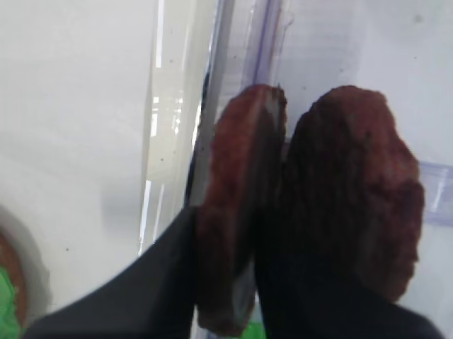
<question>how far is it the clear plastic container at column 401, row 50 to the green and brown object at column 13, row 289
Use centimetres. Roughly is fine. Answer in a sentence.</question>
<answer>Going straight from the clear plastic container at column 401, row 50 to the green and brown object at column 13, row 289 covers 22 centimetres.</answer>
